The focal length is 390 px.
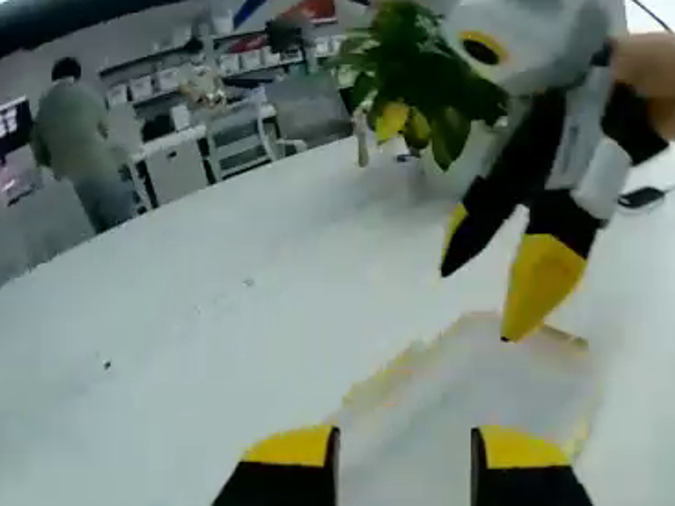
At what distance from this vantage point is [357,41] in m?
0.547

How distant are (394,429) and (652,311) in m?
0.274

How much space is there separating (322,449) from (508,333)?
11.2cm

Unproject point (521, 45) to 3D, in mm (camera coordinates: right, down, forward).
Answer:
(82, -98, 147)

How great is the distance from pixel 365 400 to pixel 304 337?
10.5cm

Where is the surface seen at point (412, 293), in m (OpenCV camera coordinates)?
(0.079, 0.043, 0.405)

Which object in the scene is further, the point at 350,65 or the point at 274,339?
the point at 350,65

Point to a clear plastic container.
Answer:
(458,427)

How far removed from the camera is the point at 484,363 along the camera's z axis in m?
0.296

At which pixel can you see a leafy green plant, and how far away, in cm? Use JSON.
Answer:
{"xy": [409, 78], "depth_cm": 49.3}

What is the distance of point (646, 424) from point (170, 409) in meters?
0.393

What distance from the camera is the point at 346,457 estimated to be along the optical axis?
24.6 cm

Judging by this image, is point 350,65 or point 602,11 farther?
point 350,65

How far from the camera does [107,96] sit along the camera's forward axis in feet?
14.041

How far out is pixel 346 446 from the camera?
255 mm

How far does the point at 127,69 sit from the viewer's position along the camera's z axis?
4.338 metres

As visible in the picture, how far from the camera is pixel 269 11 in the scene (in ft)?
17.396

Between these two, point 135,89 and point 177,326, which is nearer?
point 177,326

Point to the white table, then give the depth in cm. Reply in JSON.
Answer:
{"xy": [100, 345], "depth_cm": 42.5}

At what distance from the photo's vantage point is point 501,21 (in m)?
0.145
